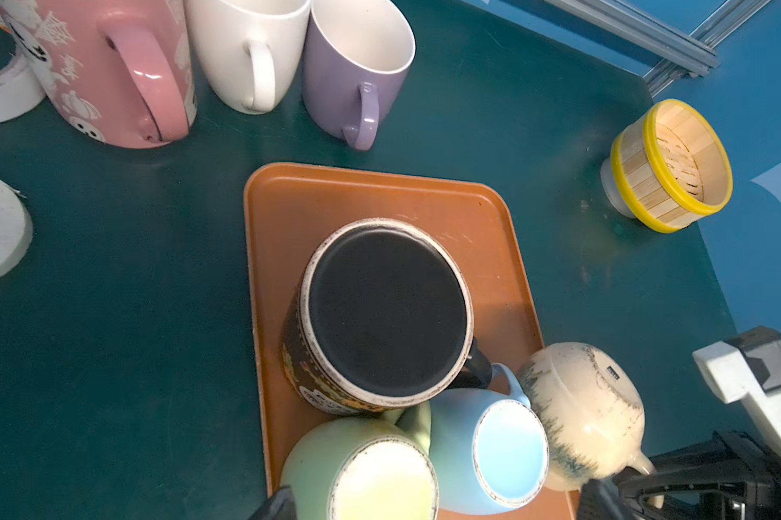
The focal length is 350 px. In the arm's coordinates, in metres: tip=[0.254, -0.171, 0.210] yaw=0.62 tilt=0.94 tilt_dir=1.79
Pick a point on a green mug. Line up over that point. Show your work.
Green mug: at (370, 494)
Going straight down, the gripper lands at: (341, 466)
Error right in the picture ≈ 0.013 m
Error up in the picture ≈ -0.012 m
Picture right, in the arm's axes = (cos(yaw), sin(yaw)) = (cos(0.62), sin(0.62)) = (0.814, 0.581)
Picture up, in the arm's axes = (-sin(yaw), cos(yaw)) = (-0.581, 0.814)
Move = error right × picture right + error up × picture up = 0.013 × (0.814, 0.581) + (-0.012) × (-0.581, 0.814) = (0.018, -0.002) m
New position = tip + move = (0.254, -0.171) + (0.018, -0.002) = (0.272, -0.173) m
Length of the move = √(0.018² + (-0.002)²) = 0.018 m
Already lined up (within 0.02 m)? 0.018 < 0.02, so yes
